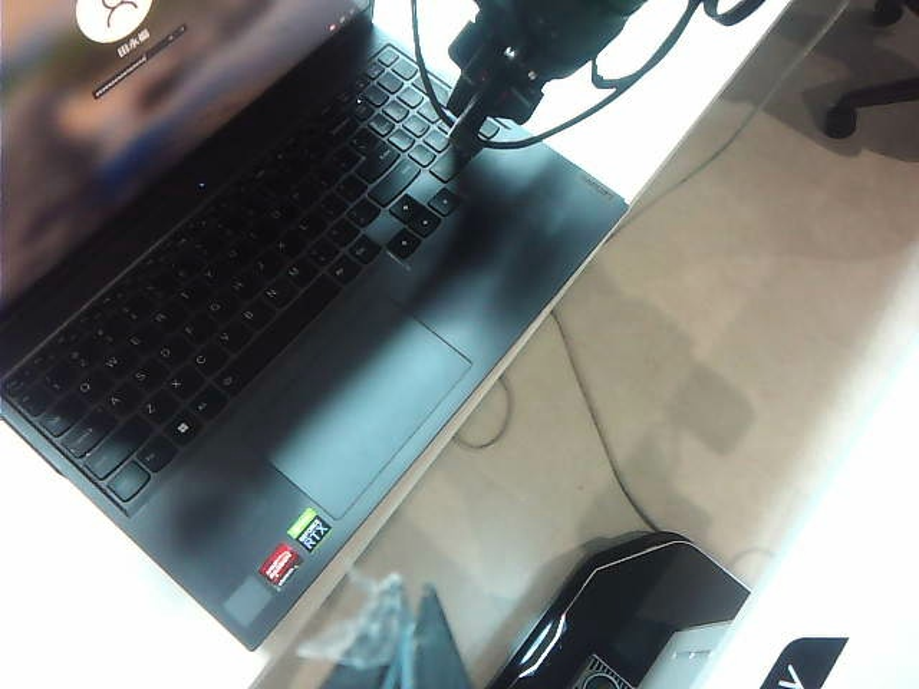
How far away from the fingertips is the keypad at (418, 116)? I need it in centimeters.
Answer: 41.8
